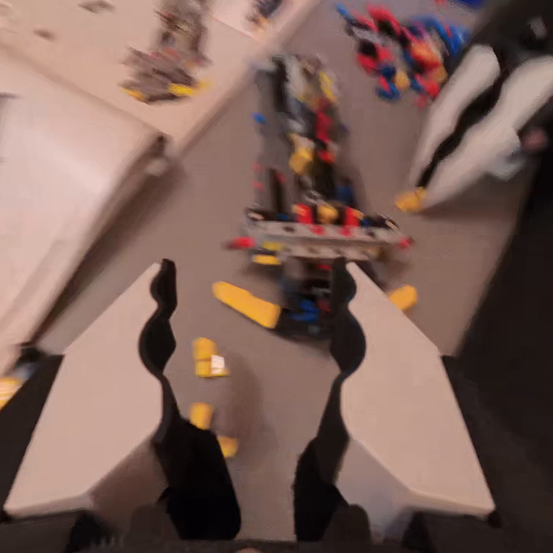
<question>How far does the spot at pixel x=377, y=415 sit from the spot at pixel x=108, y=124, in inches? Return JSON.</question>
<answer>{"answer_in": 8.5}</answer>
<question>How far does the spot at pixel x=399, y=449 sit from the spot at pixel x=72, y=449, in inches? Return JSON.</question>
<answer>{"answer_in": 2.4}</answer>
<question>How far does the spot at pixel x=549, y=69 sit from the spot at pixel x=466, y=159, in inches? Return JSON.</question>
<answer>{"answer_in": 2.3}</answer>
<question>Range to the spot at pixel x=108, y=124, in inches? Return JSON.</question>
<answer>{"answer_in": 8.6}</answer>
